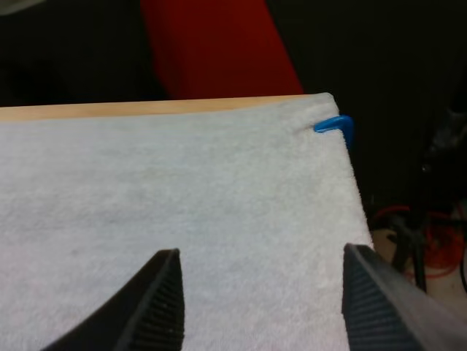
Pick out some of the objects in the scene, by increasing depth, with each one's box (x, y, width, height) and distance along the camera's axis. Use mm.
1. white cloth: [0, 94, 371, 257], 517 mm
2. blue clip: [314, 115, 40, 35], 598 mm
3. red board: [141, 0, 162, 99], 868 mm

